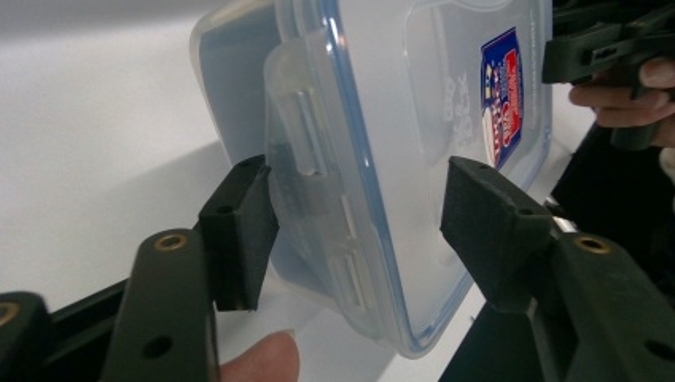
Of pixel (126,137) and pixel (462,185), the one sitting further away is pixel (126,137).
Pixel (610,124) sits 0.251 meters from the camera.
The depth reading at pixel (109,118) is 0.144 meters.
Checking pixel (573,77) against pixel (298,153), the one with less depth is pixel (298,153).
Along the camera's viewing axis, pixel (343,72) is 0.076 meters out.
